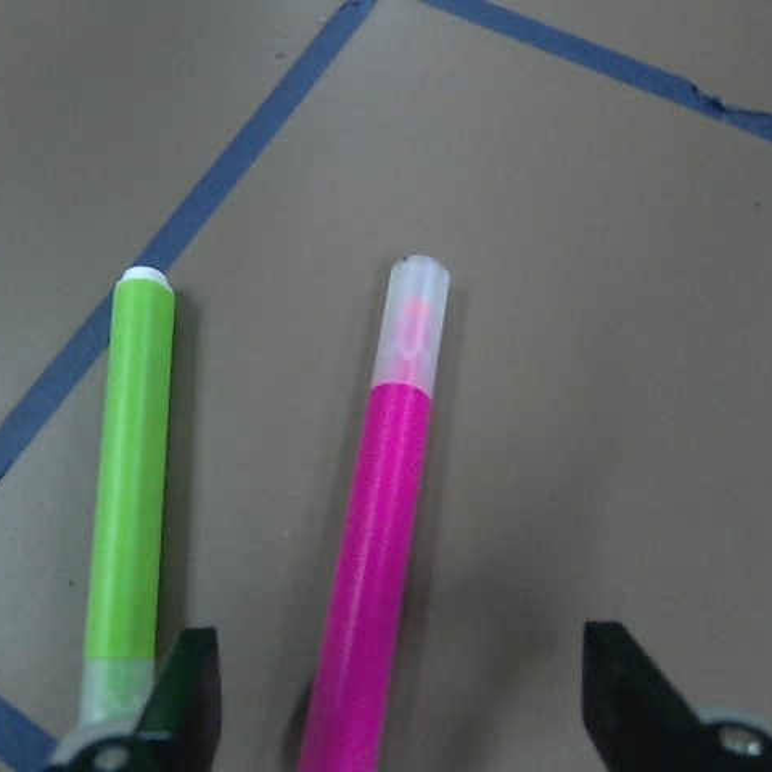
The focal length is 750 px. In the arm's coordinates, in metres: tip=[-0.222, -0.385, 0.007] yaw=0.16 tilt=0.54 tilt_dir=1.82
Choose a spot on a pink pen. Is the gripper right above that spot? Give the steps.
Pink pen: pixel (373, 578)
Going straight down, the gripper lands at: (397, 657)
Error right in the picture ~ -0.004 m
Error up in the picture ~ 0.017 m
Picture right, in the arm's axes = (cos(yaw), sin(yaw)) = (cos(0.16), sin(0.16)) = (0.987, 0.159)
Picture up, in the arm's axes = (-sin(yaw), cos(yaw)) = (-0.159, 0.987)
Move = error right * picture right + error up * picture up = -0.004 * (0.987, 0.159) + 0.017 * (-0.159, 0.987) = (-0.007, 0.016) m
Goal = tip + move = (-0.222, -0.385) + (-0.007, 0.016) = (-0.229, -0.369) m
Distance to move = sqrt((-0.007)**2 + 0.016**2) = 0.017 m
Lined up (within 0.02 m)? 0.017 < 0.02, so yes
